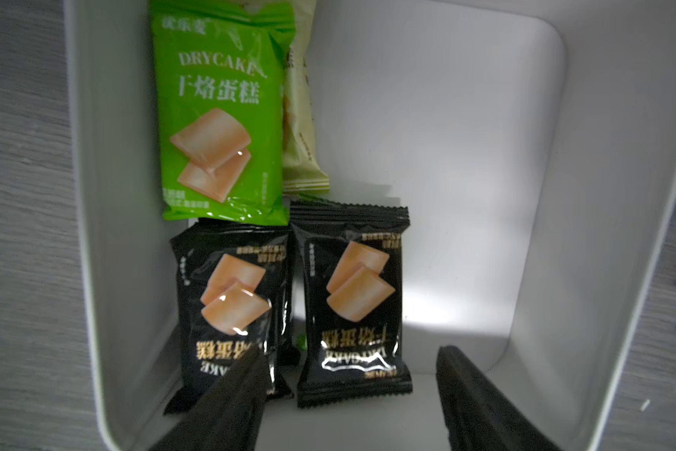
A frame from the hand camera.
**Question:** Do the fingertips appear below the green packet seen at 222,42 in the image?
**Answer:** yes

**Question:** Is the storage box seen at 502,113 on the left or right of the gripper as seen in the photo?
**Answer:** right

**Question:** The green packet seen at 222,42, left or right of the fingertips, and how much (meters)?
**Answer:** left by 0.04 meters

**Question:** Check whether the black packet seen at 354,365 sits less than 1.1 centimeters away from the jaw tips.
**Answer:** no

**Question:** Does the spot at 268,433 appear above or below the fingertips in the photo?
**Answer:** below

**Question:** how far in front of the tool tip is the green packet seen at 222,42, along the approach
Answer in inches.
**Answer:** 2 inches

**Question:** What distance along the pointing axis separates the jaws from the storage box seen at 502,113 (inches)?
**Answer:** 3 inches

